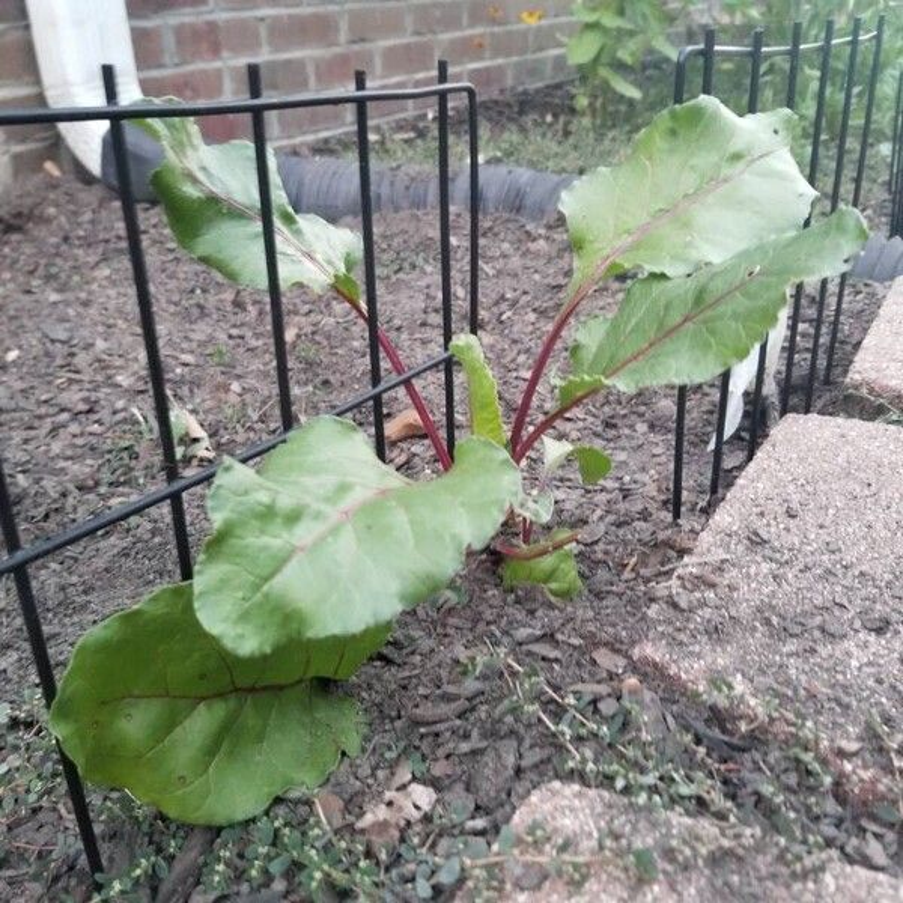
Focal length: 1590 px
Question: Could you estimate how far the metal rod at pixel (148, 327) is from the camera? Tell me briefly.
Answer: It's roughly 88.4 centimeters from the lens.

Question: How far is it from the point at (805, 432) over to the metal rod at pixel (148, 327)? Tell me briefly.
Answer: approx 61.4 centimeters

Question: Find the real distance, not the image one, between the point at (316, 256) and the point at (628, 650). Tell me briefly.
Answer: roughly 33.3 centimeters

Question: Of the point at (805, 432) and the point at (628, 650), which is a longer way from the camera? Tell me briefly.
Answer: The point at (805, 432), it's more distant.

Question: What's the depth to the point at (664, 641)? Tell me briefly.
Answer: About 103.2 centimeters from the camera.

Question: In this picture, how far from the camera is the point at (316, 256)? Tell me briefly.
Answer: Somewhere near 106.3 centimeters.

